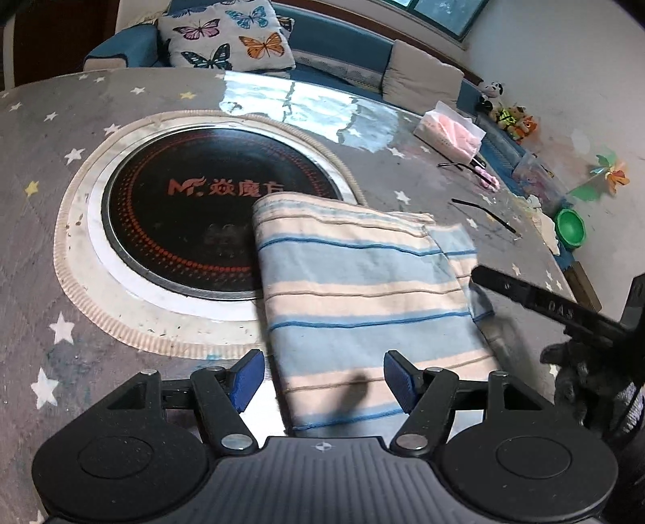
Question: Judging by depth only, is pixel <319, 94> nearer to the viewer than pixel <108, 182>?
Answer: No

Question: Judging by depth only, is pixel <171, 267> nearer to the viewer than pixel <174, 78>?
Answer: Yes

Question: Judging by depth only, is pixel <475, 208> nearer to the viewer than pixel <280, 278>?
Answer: No

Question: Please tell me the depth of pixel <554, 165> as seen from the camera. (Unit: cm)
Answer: 150.3

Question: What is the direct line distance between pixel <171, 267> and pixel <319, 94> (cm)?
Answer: 43.8

